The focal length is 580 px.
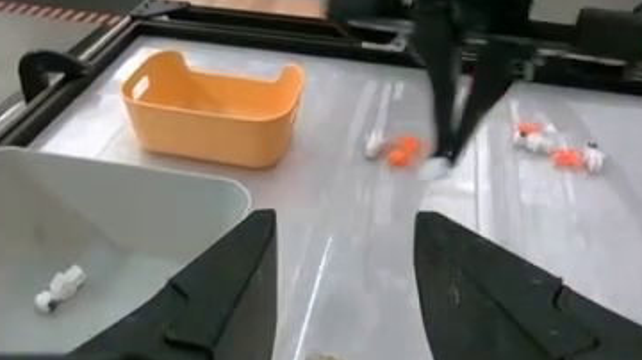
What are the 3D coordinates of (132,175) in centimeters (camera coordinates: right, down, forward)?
(-12.4, -0.3, 37.6)

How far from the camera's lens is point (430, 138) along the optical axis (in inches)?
21.93

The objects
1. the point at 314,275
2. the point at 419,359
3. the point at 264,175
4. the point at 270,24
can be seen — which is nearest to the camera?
the point at 419,359

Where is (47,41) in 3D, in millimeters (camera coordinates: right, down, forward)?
(-1221, -615, 2478)

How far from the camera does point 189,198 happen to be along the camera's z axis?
1.238ft

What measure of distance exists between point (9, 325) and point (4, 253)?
60mm

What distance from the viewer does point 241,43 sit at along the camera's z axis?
2.260ft

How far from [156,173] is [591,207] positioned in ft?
1.160

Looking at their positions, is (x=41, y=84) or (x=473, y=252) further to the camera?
(x=41, y=84)

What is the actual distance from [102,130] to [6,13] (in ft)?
8.640

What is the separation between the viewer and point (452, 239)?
0.093 metres

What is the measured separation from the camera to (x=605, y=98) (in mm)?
630

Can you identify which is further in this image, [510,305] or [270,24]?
[270,24]

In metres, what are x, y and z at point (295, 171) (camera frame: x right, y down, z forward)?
(-0.023, -0.008, 0.509)

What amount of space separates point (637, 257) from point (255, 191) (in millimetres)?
299

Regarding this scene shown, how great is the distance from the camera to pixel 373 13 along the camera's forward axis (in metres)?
0.352

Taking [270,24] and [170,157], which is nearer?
[170,157]

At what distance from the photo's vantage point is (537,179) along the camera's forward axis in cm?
51.6

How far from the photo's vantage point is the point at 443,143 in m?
0.351

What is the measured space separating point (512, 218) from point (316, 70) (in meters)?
0.285

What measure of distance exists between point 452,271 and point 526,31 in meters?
0.272

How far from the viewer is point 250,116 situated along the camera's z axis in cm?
56.6

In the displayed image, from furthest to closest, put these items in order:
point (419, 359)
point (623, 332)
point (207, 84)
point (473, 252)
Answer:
1. point (207, 84)
2. point (419, 359)
3. point (473, 252)
4. point (623, 332)
